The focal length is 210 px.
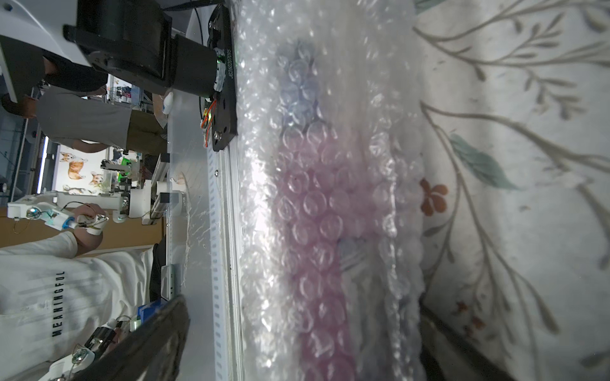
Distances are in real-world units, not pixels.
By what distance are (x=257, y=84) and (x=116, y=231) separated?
1166mm

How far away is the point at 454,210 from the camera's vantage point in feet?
0.29

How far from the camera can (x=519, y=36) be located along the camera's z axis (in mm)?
76

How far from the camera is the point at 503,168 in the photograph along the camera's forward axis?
78 mm

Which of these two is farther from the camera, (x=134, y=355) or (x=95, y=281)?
(x=95, y=281)

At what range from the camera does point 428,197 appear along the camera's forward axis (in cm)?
9.7

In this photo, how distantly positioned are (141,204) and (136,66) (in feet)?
2.78

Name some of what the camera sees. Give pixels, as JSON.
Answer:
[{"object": "purple bottle", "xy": [317, 214]}]

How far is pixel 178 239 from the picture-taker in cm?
53.6

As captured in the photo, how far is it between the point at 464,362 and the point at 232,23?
373 mm

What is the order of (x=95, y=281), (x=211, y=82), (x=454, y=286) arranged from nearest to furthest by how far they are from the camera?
(x=454, y=286)
(x=211, y=82)
(x=95, y=281)

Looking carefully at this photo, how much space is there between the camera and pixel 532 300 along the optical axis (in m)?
0.07

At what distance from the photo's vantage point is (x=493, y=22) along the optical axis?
0.269 ft

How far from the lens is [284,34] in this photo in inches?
3.70

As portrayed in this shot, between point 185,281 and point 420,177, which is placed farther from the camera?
point 185,281

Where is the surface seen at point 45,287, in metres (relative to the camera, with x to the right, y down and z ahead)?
(-0.873, 0.330, 0.747)

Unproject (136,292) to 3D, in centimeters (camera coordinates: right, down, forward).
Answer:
(-63.0, 39.3, 85.3)

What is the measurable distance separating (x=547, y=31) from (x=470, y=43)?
0.02 meters
